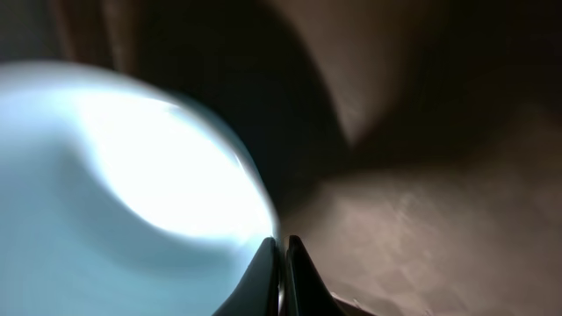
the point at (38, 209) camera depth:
125 millimeters.
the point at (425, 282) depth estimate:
108 millimeters.
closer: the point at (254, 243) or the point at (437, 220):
The point at (437, 220).
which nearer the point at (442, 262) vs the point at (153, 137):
The point at (442, 262).
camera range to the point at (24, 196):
124 millimeters.
